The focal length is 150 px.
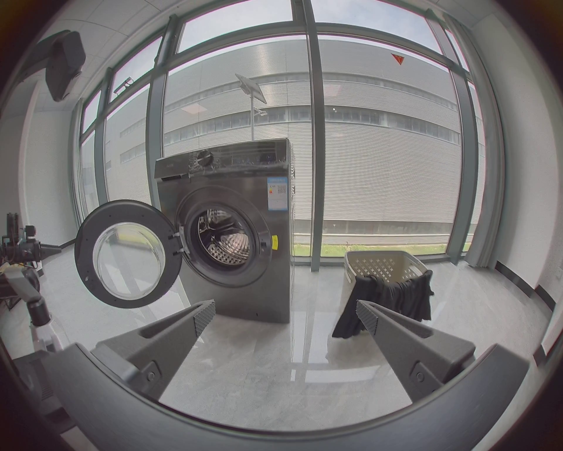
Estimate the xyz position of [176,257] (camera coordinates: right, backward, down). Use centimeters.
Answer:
(-46.1, -57.5, 14.3)

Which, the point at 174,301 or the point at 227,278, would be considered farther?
the point at 174,301

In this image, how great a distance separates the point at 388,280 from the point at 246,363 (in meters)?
0.837

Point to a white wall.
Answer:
[528, 175]

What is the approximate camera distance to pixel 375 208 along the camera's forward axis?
1.091 m

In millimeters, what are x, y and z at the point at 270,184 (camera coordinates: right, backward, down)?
(-37, -484, -133)

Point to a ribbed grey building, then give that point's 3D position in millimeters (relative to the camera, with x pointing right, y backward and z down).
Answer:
(387, 147), at (798, -929, -586)

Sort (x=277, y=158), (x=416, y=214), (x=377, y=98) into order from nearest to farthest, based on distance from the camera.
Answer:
(x=277, y=158) < (x=377, y=98) < (x=416, y=214)

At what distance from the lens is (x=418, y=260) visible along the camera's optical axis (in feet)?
1.874

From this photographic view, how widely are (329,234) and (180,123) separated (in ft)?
5.423

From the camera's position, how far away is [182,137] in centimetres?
110.9

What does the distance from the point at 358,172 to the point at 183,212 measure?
1.133m

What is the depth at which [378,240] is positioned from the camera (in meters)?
1.169

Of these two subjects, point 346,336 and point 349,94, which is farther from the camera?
point 349,94

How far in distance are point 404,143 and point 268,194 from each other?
3.933 ft

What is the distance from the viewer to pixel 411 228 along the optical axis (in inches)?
43.02

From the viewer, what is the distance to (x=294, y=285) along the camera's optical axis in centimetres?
100.5

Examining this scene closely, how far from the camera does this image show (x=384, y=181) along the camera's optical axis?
101.3 cm

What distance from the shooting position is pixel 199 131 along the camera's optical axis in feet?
3.527
